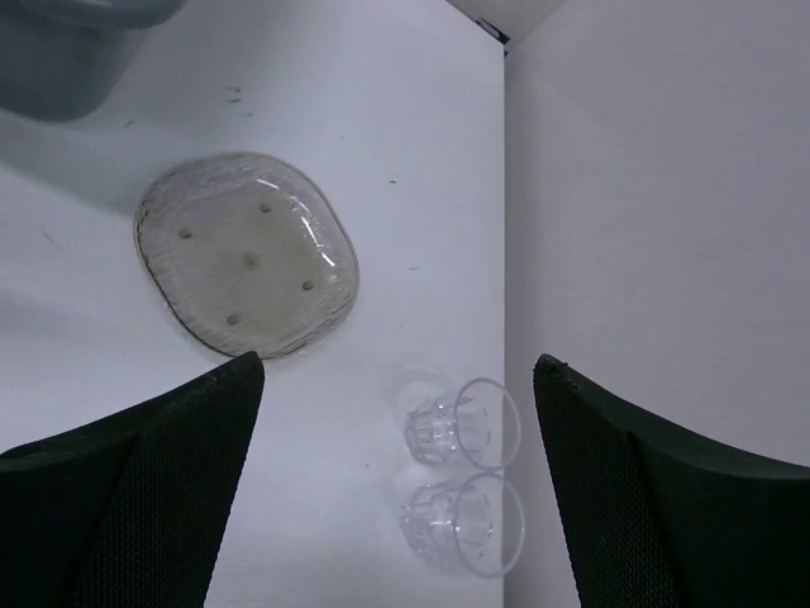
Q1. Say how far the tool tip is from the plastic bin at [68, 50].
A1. Something like 22.6 centimeters.

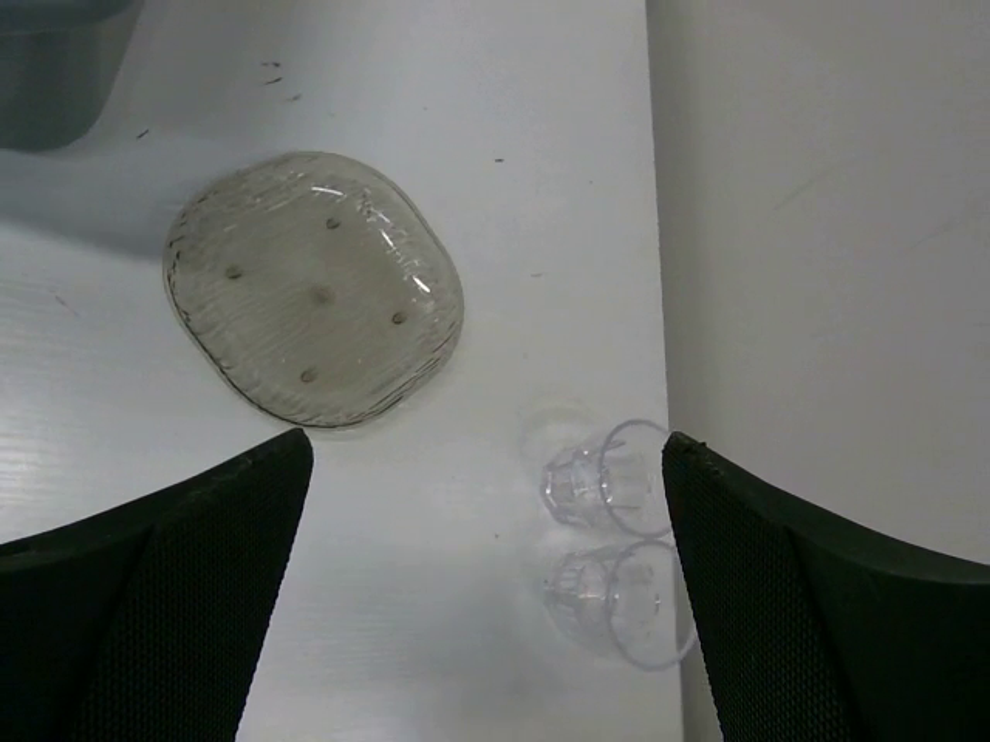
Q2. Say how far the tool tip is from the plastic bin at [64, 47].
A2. Something like 21.0 centimeters.

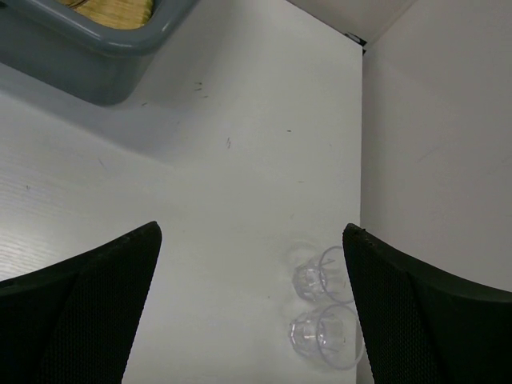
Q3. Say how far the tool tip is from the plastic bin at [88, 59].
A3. Something like 24.1 centimeters.

